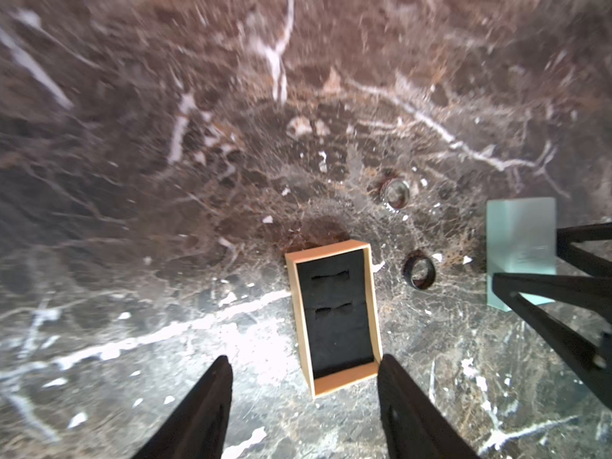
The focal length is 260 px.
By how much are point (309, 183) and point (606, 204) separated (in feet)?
0.968

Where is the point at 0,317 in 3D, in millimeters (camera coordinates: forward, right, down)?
(128, -154, 41)

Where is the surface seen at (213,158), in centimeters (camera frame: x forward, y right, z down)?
(15.0, -5.5, -3.9)

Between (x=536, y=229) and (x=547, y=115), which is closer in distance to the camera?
(x=536, y=229)

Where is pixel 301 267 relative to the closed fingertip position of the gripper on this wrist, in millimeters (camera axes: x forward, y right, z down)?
(55, -2, -28)

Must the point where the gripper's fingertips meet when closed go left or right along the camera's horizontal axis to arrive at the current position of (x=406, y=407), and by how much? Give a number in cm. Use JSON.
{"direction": "right", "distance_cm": 2.9}

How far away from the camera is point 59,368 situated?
13.6 cm

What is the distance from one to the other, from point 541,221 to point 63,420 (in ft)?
1.099

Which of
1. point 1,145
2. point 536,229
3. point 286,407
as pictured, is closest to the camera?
point 1,145

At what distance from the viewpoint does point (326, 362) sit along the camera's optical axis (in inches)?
6.41

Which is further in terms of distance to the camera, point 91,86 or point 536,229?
point 536,229

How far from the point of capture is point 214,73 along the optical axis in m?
0.147

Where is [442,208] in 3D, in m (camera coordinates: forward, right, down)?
(0.197, 0.104, -0.015)

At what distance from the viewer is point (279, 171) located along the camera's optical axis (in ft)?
0.529

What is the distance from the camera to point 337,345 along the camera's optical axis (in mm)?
164

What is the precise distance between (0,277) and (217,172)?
0.383 ft

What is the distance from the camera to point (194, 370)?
155mm

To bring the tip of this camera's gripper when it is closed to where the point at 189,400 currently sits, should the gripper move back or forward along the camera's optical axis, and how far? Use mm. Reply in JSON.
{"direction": "back", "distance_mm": 24}

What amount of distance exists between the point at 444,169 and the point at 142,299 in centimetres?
21.8

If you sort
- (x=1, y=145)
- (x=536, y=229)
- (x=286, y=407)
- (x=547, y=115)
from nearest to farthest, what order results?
(x=1, y=145)
(x=286, y=407)
(x=536, y=229)
(x=547, y=115)

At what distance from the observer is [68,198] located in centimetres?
13.2

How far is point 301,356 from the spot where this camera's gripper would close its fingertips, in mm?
76

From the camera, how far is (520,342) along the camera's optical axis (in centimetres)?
22.7

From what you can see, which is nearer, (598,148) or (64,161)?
(64,161)

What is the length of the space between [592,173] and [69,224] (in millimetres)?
405

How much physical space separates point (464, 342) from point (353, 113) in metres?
0.189

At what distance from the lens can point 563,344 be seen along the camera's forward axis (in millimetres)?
147
